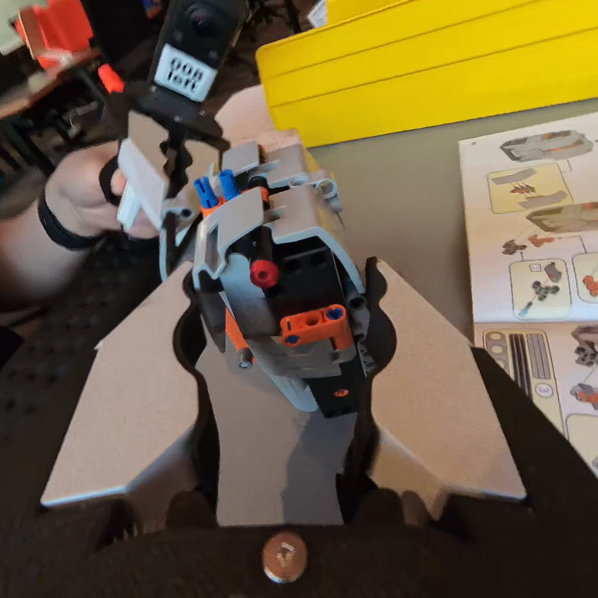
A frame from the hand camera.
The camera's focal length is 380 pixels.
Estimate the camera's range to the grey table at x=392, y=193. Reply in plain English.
Looking through the camera, the grey table at x=392, y=193 is about 291 mm away.

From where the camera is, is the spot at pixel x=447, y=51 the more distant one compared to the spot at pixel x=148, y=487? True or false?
True.

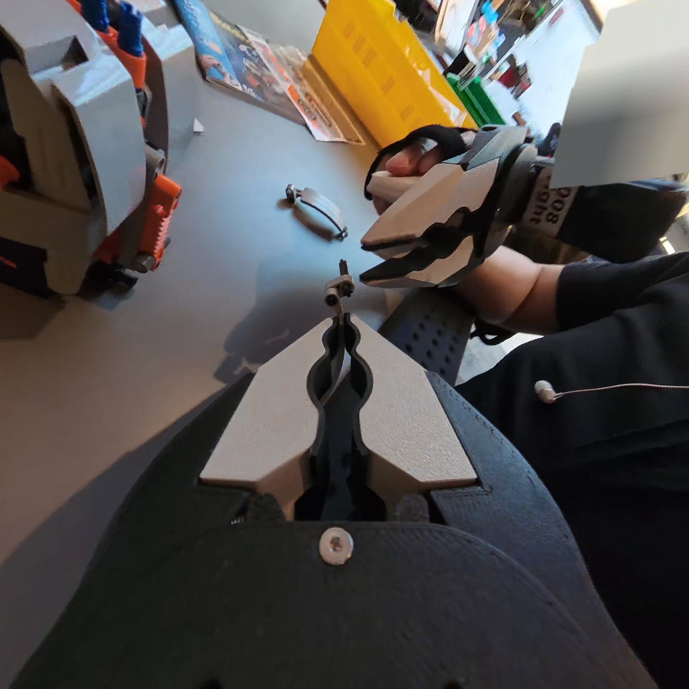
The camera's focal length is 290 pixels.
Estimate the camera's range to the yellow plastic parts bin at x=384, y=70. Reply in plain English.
Looking through the camera, the yellow plastic parts bin at x=384, y=70 is about 430 mm away.

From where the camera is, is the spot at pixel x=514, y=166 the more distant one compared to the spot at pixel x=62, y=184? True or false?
True.

